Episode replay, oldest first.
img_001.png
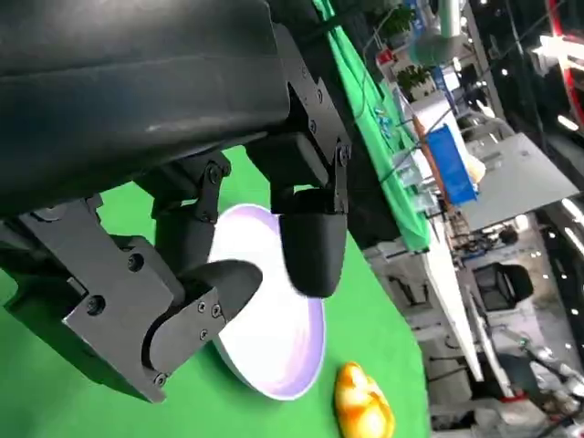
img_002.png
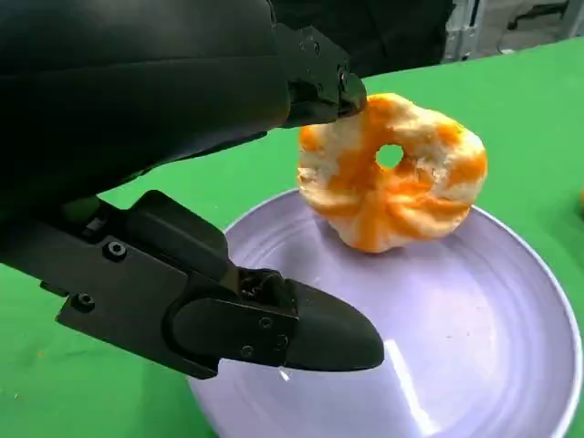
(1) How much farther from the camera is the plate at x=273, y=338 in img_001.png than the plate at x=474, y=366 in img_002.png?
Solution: 0.6 ft.
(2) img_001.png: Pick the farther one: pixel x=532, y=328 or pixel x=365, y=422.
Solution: Pixel x=532, y=328.
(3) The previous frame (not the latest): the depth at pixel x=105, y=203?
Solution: 0.8 ft.
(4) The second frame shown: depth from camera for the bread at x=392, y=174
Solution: 0.6 ft.
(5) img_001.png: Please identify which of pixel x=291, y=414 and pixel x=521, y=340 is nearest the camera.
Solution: Pixel x=291, y=414.
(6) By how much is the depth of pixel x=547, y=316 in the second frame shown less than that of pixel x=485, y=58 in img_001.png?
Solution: 13.4 ft.
